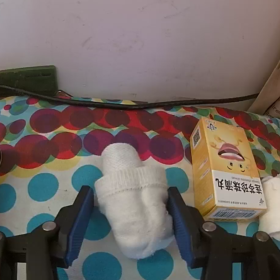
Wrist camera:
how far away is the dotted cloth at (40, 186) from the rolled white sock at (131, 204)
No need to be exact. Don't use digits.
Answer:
seven centimetres
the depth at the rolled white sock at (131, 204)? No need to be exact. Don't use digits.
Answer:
nine centimetres
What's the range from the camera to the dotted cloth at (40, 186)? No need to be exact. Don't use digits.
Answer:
twelve centimetres
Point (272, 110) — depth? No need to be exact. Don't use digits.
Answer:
twenty-four centimetres
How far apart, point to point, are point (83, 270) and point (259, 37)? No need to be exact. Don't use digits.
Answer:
twenty-eight centimetres
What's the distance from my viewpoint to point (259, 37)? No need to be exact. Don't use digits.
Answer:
seventeen centimetres
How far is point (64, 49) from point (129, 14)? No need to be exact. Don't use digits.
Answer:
seven centimetres
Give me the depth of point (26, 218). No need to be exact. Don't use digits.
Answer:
ten centimetres
